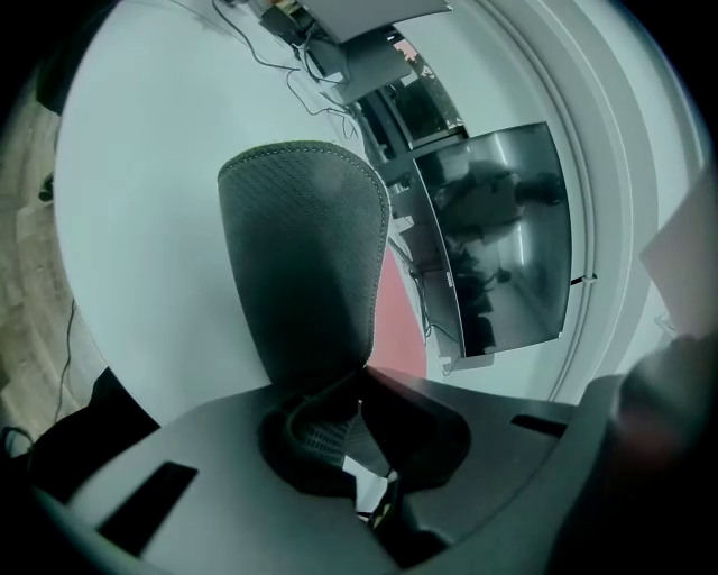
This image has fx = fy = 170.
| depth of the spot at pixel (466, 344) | 49.5 cm |
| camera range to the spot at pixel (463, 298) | 43.4 cm |
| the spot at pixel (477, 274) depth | 39.2 cm |
